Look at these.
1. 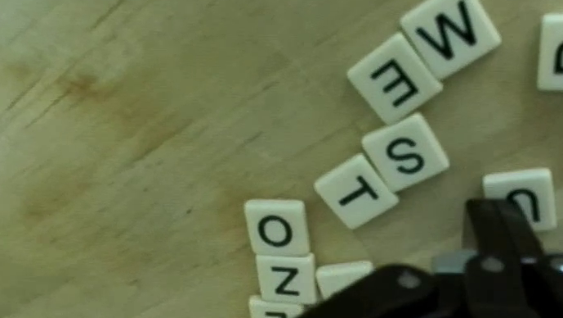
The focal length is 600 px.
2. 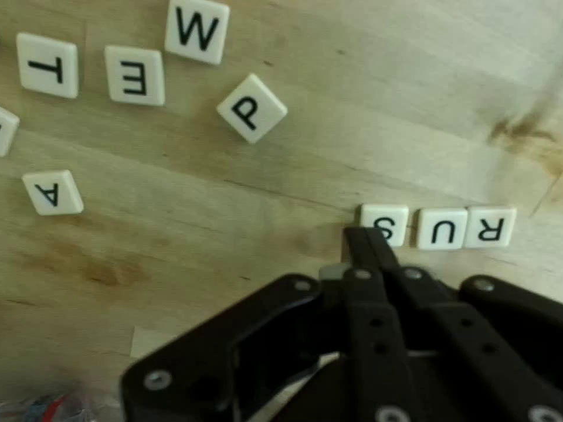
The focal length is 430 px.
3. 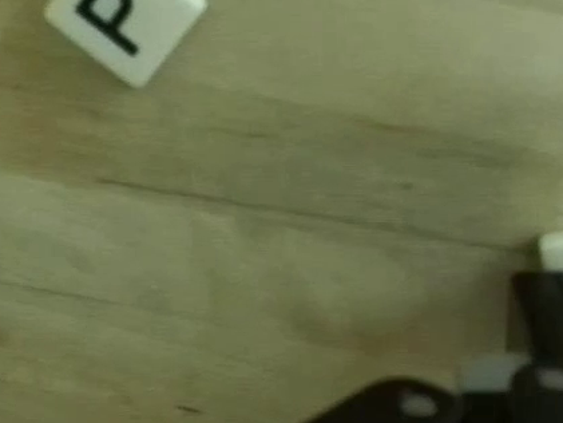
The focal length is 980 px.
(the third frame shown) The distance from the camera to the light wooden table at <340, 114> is 162mm.
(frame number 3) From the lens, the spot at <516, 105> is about 157mm away.
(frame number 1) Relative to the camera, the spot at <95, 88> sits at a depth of 188mm.
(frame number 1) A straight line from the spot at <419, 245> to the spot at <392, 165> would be 31mm long.
